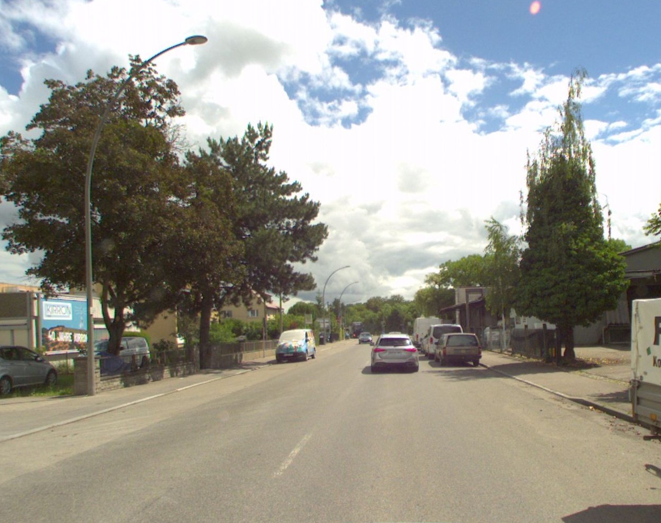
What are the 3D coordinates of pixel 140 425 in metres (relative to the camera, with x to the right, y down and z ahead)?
(-3.40, 2.96, 9.46)

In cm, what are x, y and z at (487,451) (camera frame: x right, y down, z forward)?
(196, 233, 604)

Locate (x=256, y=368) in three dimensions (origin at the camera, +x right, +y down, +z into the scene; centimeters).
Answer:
(-352, 520, 2541)

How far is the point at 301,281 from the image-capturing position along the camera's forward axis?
29.5m

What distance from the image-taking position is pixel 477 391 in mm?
12480

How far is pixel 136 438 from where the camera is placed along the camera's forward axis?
8.20 m

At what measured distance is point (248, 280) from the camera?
2672 cm

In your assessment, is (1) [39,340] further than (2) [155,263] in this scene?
Yes

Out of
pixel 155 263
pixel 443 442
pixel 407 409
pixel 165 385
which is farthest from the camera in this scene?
pixel 155 263

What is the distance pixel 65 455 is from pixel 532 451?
6368 mm

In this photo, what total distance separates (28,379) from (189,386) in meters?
5.65

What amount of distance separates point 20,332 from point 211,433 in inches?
1050

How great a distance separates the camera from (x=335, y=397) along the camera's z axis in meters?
11.9

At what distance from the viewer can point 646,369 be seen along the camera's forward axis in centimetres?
410

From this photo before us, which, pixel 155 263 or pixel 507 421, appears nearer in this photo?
pixel 507 421

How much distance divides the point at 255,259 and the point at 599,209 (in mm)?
14984

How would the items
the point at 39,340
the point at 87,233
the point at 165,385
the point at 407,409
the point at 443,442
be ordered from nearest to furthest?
the point at 443,442 < the point at 407,409 < the point at 165,385 < the point at 87,233 < the point at 39,340

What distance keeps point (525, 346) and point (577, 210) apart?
667 centimetres

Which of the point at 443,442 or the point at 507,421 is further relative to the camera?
the point at 507,421

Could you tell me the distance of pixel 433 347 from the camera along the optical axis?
26.6 m

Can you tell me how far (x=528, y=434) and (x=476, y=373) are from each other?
11035mm

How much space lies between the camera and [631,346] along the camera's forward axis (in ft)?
14.3

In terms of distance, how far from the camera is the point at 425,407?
989 centimetres
